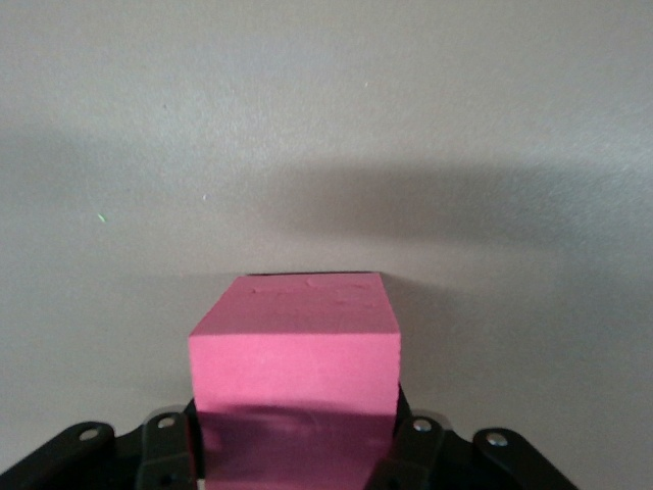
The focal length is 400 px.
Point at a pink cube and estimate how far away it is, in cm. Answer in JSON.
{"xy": [296, 351], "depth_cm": 11.2}
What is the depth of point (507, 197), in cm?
16.2
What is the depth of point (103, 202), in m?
0.173
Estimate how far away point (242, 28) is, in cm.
15.6
